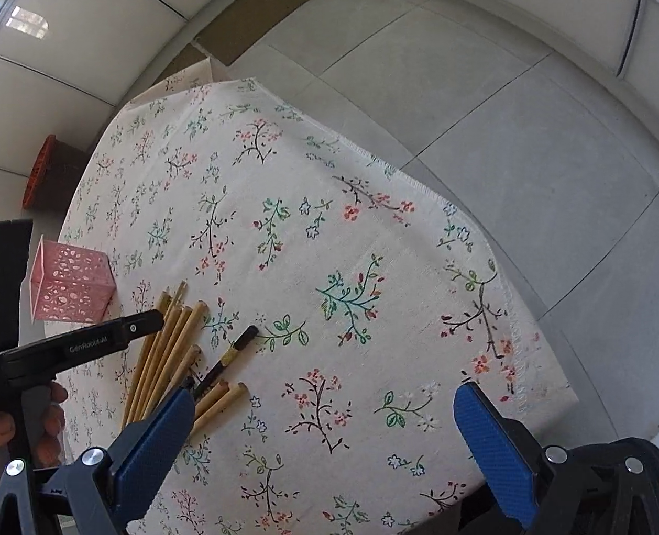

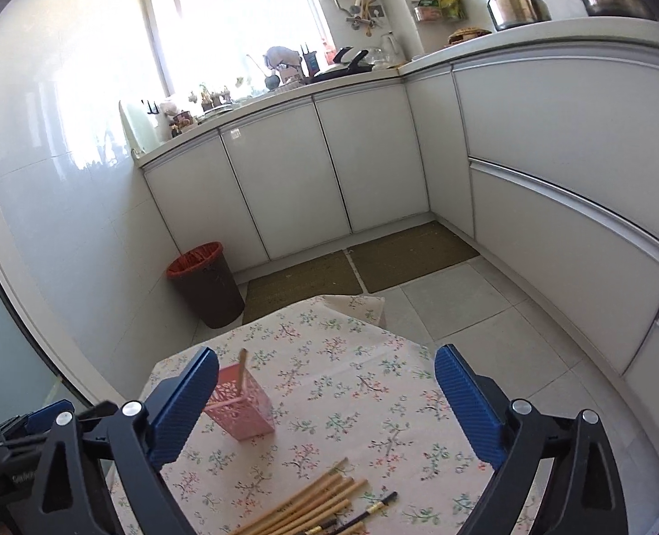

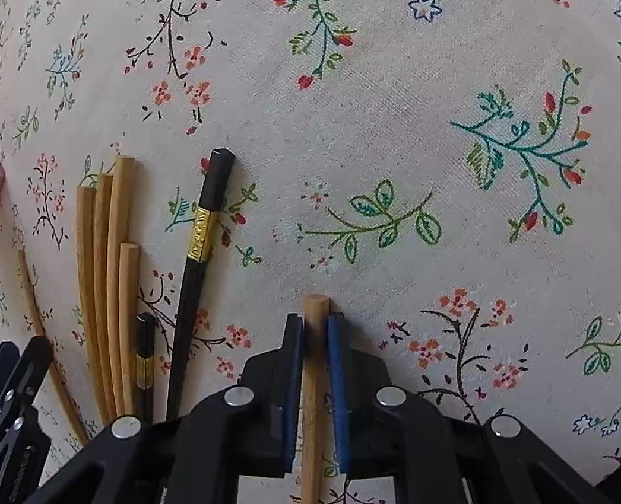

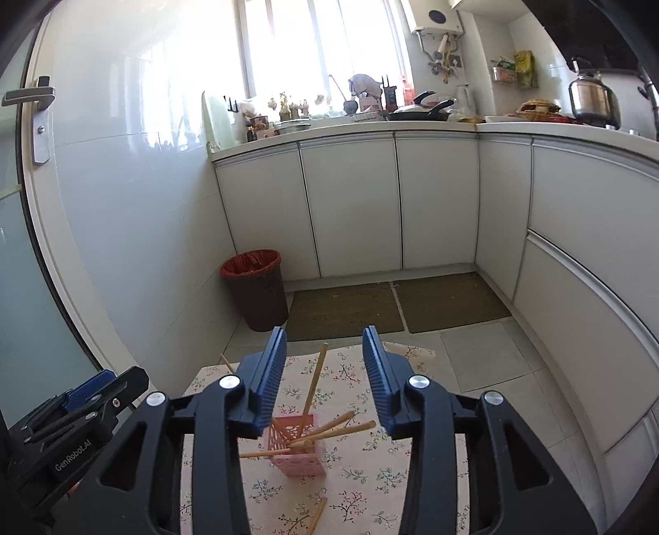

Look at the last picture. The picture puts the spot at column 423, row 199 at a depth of 1.050 metres.
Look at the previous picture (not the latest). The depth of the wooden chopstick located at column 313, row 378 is 0.127 metres.
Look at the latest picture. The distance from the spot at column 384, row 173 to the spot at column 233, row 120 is 0.913 metres.
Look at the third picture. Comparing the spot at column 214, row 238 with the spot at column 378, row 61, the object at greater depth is the spot at column 214, row 238.
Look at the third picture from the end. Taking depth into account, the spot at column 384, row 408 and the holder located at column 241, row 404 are 0.202 metres apart.
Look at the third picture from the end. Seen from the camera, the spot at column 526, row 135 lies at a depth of 0.500 metres.
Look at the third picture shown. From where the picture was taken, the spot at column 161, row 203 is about 0.140 metres away.
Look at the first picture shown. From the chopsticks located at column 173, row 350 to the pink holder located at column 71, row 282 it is 0.164 metres.
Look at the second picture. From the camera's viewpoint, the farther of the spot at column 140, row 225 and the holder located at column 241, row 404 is the spot at column 140, row 225.
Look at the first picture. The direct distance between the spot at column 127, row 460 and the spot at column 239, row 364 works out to 0.170 metres.
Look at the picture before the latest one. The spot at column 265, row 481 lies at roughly 0.153 metres from the camera.
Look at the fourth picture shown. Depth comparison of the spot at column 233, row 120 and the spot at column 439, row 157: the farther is the spot at column 233, row 120.
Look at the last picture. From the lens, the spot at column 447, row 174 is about 0.983 metres away.
